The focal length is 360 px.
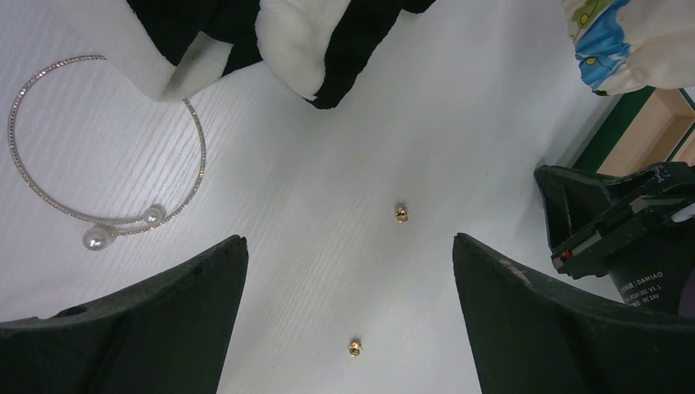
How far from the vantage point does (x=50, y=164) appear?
21.9 cm

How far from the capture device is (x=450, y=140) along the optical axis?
0.286 metres

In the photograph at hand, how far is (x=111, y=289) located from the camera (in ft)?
0.796

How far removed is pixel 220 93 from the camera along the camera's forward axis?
0.235 metres

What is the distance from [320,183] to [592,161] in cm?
24.2

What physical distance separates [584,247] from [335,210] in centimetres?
17.3

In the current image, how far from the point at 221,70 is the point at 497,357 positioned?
0.705 feet

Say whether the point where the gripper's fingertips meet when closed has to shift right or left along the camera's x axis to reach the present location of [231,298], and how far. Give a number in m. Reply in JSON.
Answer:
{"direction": "left", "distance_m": 0.042}

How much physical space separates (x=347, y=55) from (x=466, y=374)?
1.010 ft

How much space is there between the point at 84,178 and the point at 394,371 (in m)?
0.285

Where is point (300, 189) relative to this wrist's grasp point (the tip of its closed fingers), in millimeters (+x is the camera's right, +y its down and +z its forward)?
(-37, -25, 114)

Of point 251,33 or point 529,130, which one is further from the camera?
point 529,130

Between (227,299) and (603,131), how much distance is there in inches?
13.61

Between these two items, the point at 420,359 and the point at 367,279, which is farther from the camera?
the point at 420,359

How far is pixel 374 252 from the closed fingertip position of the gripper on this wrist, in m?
0.143

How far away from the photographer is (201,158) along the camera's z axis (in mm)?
241

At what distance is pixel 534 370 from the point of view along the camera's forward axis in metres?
0.082

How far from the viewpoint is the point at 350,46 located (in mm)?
230

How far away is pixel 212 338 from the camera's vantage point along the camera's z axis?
11.1 cm

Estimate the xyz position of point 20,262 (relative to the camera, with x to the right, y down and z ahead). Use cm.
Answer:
(-21.4, 4.1, 22.5)

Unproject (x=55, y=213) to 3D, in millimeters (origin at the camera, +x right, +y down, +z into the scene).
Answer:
(-191, 10, 224)

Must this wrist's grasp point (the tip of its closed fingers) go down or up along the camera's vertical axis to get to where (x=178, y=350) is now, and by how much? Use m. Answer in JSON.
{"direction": "down", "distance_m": 0.020}

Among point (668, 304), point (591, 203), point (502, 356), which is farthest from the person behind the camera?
point (591, 203)

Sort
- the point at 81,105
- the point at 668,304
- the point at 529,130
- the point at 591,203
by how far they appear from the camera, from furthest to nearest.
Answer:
the point at 529,130 > the point at 591,203 > the point at 81,105 > the point at 668,304

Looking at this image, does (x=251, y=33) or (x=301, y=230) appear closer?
(x=251, y=33)

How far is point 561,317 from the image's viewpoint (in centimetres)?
7.1

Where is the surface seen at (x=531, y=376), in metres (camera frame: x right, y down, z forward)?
(0.042, 0.042, 0.083)
